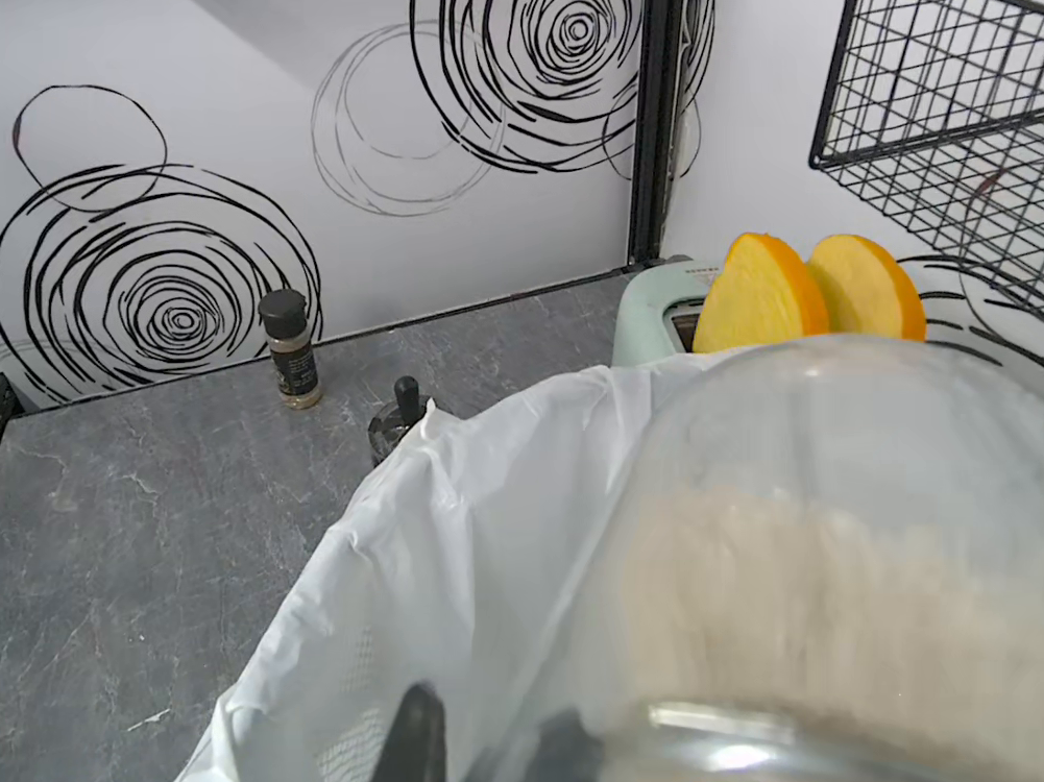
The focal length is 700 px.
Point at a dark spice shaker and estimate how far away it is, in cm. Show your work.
Location: (287, 315)
Edges: (277, 290), (310, 407)
Size in the image = sqrt((310 - 277)**2 + (407 - 290)**2) = 122 px
Physical size ~ 11.3 cm
Distance from the camera = focal length * physical size / size in the image = 700 * 11.3 / 122 = 64.8 cm
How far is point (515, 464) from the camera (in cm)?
23.9
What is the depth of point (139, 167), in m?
0.661
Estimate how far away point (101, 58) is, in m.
0.606
